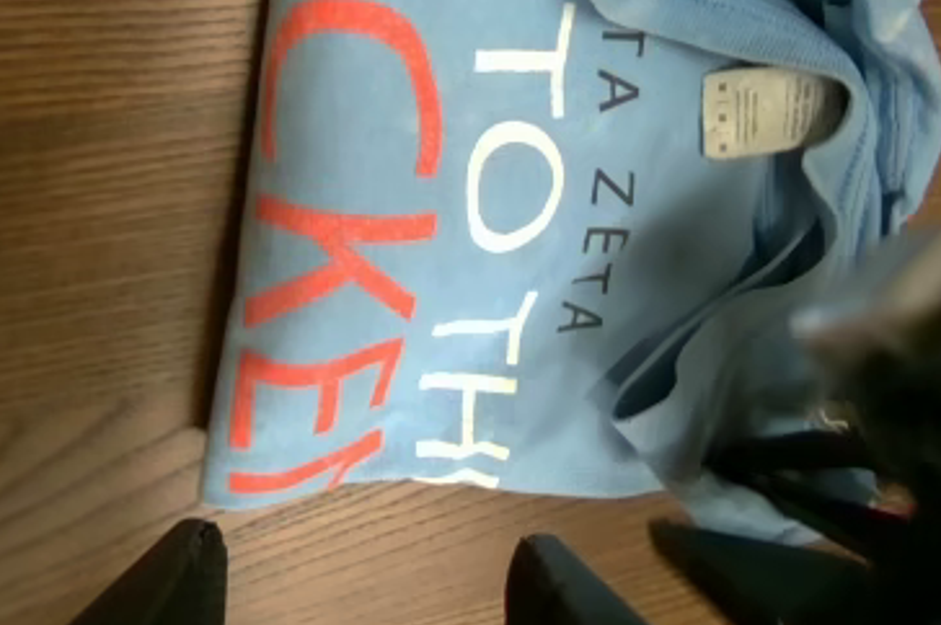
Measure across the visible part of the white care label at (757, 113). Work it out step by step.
Actual size ≈ 4.3 cm
Edge pixels: (704, 113), (841, 113)
Size in pixels = 841 - 704 = 137 px
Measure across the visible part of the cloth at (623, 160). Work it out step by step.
Actual size ≈ 20.0 cm
Edge pixels: (253, 141), (930, 177)
Size in pixels = √((930 - 253)² + (177 - 141)²) = 678 px
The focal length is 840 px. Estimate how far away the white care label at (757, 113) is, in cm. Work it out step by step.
Distance = focal length × actual size / size in pixels = 840 × 4.3 / 137 = 26.4 cm
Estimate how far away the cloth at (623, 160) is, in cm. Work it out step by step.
Distance = focal length × actual size / size in pixels = 840 × 20.0 / 678 = 24.8 cm
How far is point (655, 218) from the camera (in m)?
0.254
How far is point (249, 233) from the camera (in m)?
0.229
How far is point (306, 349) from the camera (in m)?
0.229
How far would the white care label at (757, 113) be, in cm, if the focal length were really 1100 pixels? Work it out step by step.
Distance = focal length × actual size / size in pixels = 1100 × 4.3 / 137 = 34.5 cm
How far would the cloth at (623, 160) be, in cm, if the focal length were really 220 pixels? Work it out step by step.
Distance = focal length × actual size / size in pixels = 220 × 20.0 / 678 = 6.5 cm
